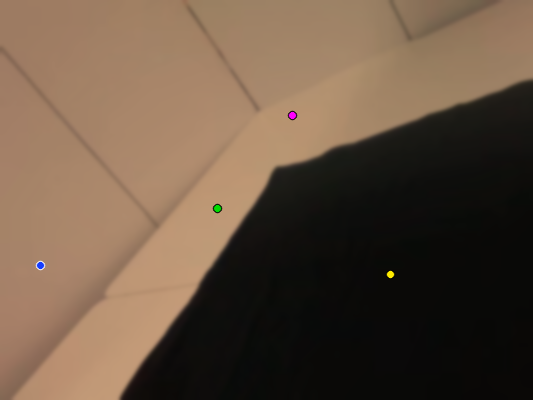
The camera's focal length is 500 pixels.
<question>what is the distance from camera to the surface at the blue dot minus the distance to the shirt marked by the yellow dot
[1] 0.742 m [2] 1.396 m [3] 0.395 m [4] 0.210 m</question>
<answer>3</answer>
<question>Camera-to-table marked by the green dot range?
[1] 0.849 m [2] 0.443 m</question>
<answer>1</answer>
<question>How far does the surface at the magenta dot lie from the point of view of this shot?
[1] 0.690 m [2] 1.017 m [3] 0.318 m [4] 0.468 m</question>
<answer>2</answer>
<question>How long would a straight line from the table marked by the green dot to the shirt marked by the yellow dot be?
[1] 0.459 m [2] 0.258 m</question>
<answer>1</answer>
